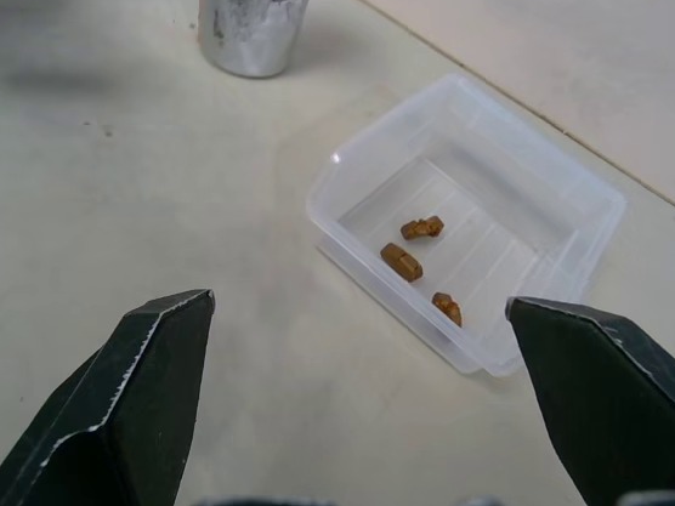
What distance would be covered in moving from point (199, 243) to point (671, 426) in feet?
0.546

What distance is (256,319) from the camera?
0.182 m

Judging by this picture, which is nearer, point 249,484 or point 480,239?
point 249,484

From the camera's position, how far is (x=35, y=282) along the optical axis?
165mm

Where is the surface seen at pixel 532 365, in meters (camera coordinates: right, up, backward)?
(0.038, -0.022, -0.094)

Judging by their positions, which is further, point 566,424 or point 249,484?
point 249,484

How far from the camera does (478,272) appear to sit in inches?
9.02

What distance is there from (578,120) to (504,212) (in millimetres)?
125

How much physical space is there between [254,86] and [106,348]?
21.6 centimetres

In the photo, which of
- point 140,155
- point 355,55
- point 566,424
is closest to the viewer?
point 566,424

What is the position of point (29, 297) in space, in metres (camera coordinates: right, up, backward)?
(-0.106, -0.015, -0.161)

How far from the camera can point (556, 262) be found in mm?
244

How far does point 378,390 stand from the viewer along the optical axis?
179 millimetres

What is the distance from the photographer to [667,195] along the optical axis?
12.08 inches

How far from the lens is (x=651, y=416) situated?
6.4cm

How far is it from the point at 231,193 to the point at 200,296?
0.124 meters

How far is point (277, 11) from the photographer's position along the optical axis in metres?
0.235

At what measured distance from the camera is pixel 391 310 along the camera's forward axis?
20.1 centimetres

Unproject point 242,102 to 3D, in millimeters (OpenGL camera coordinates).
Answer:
(-49, 77, -248)

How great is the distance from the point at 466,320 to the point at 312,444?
3.47 inches

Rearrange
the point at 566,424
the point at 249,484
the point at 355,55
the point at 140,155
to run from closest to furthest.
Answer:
the point at 566,424 → the point at 249,484 → the point at 140,155 → the point at 355,55

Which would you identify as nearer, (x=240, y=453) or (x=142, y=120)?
(x=240, y=453)

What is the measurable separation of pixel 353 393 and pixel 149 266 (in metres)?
0.090
